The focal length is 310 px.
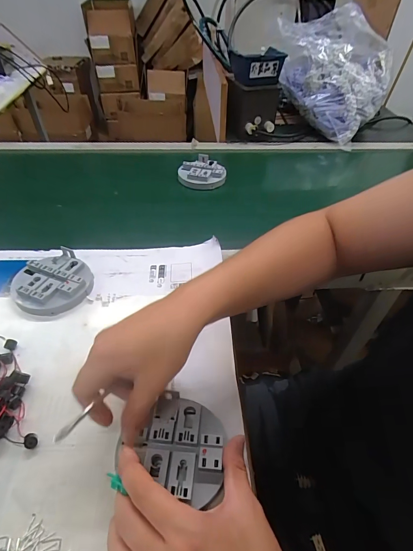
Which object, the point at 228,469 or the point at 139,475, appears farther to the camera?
the point at 228,469

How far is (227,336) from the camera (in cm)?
34.6

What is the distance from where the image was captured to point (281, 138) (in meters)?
0.845

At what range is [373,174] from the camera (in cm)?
95.3

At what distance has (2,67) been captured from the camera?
3.976ft

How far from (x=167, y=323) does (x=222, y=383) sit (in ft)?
0.382

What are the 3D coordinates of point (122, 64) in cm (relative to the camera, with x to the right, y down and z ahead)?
(-53.2, -131.4, 211.9)

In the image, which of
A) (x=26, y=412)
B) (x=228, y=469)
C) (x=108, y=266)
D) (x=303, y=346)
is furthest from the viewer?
(x=303, y=346)

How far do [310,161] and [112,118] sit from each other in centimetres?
181.1

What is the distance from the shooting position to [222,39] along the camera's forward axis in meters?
1.092

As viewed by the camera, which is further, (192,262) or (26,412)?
(192,262)

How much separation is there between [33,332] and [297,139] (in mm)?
785

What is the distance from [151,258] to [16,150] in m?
0.562

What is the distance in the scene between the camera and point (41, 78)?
1.294m

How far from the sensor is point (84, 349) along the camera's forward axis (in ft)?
1.195

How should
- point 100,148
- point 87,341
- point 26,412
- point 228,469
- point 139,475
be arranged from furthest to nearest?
point 100,148
point 87,341
point 26,412
point 228,469
point 139,475

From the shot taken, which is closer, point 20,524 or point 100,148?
point 20,524

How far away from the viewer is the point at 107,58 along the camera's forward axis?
212.4 centimetres

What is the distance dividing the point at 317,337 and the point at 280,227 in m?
0.906

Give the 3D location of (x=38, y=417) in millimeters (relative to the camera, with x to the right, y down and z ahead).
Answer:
(-172, 146, 304)

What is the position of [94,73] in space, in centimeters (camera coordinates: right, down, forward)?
(-73.0, -128.9, 216.4)

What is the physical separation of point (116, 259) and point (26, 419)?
0.832ft

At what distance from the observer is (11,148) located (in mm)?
798
